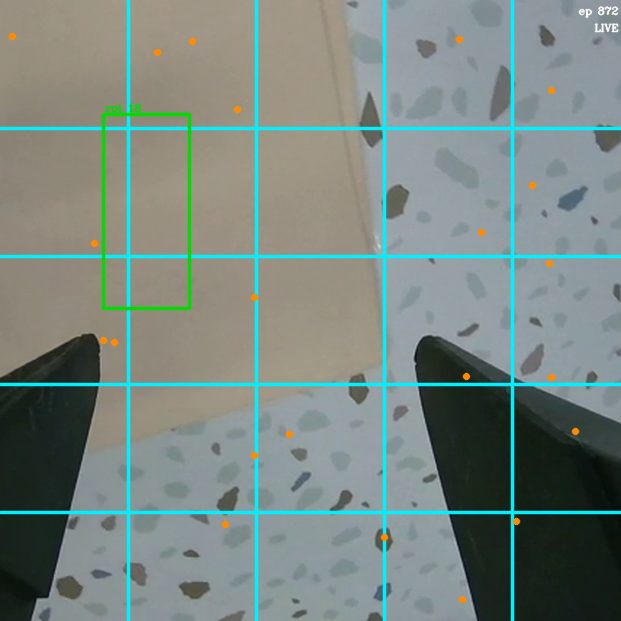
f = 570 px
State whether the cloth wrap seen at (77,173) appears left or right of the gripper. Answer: left
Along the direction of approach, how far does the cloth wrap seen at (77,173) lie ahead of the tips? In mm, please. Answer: 134mm
